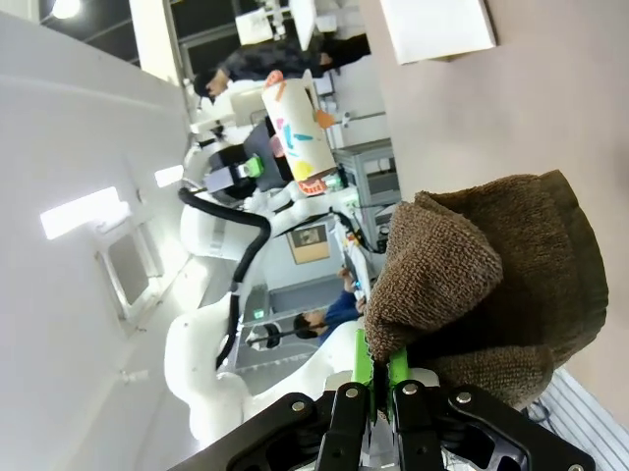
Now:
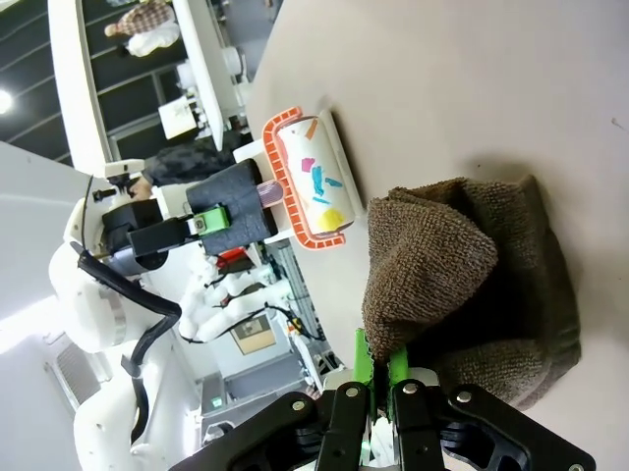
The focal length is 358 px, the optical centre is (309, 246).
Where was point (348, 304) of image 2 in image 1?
[451, 159]
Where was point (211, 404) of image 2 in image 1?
[253, 315]
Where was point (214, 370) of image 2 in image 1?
[260, 281]
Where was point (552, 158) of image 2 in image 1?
out of view
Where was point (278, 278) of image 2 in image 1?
[345, 186]
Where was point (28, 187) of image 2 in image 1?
[96, 84]
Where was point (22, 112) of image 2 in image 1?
[93, 16]
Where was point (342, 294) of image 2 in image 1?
[446, 151]
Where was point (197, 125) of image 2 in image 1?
[273, 36]
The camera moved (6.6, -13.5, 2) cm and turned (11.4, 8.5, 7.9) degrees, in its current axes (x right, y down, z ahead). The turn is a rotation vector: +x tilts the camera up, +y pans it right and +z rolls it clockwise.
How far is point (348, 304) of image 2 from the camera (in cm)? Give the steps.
In image 1: (451, 159)
Lens distortion: too large to triangulate
Estimated depth ≈ 52.4 cm
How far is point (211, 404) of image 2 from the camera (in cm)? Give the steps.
In image 1: (253, 315)
Lens distortion: too large to triangulate
Estimated depth ≈ 534.1 cm
